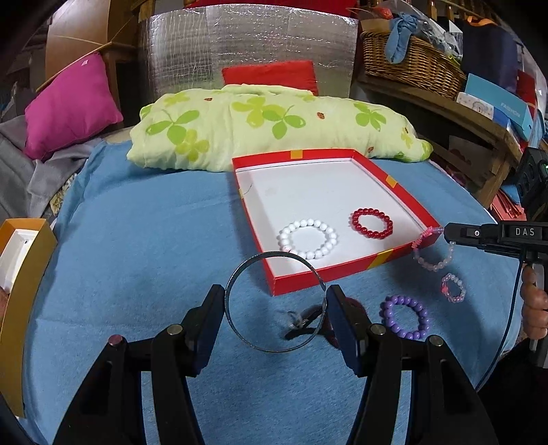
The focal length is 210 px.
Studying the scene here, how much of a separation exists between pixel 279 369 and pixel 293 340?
3.0cm

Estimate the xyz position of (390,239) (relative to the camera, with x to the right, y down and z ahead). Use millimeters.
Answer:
(160, 7, 257)

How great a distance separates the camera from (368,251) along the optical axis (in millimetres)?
242

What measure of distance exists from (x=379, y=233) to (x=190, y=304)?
9.65 inches

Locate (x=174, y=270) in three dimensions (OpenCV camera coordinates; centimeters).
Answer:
(-11.4, 4.0, 22.0)

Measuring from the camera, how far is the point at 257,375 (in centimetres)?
14.7

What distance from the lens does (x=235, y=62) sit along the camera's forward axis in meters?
0.70

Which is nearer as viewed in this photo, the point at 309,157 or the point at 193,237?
the point at 193,237

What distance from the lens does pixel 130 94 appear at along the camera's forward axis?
61.2 centimetres

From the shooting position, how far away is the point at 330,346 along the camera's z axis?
6.51 inches

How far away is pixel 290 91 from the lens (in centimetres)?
62.7

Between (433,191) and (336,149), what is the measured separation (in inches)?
10.07

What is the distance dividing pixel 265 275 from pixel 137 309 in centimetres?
14.6

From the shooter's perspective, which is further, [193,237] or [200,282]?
[193,237]

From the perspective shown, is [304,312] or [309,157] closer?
[304,312]

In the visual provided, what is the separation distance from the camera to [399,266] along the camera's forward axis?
22.8 centimetres

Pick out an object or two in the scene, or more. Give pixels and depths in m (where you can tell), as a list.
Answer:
- purple bracelet (406, 317)
- pink-and-clear bead bracelet (433, 255)
- thin metal bangle (274, 301)
- blue cloth (137, 257): 0.229 m
- red tray (343, 270): 0.207 m

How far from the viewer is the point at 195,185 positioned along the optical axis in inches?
13.84
